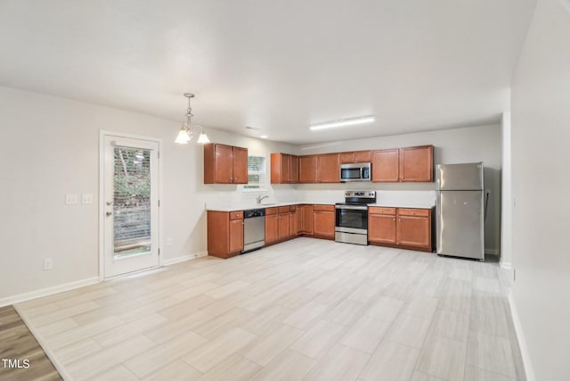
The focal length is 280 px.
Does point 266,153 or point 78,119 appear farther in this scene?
point 266,153

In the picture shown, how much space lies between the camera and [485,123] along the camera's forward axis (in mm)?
5270

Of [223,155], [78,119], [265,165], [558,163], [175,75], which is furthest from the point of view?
[265,165]

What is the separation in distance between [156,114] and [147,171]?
93cm

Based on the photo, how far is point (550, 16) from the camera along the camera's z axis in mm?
1498

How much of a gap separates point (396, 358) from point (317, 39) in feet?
8.51

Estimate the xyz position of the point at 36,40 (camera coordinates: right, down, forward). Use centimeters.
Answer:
(-197, -119, 222)

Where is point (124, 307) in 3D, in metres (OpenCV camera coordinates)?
(-1.81, 1.31, 3.15)

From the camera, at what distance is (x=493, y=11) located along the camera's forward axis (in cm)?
188

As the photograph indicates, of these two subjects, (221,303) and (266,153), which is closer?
(221,303)

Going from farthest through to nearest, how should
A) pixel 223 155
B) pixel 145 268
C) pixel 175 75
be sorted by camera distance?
pixel 223 155 → pixel 145 268 → pixel 175 75

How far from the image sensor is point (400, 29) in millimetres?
2098

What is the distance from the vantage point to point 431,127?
5.53m

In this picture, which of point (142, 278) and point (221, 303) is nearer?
point (221, 303)

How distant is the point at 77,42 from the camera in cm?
226

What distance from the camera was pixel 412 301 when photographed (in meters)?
3.27

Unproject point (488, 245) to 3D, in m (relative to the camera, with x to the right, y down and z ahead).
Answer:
(3.94, 1.07, 5.41)

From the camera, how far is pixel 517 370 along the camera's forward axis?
2.04 meters

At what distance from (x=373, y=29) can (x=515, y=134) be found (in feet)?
6.85

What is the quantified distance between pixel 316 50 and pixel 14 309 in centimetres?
423

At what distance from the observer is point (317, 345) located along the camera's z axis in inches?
93.5

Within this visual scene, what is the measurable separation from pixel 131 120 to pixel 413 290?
474cm

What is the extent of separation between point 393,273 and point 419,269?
20.6 inches
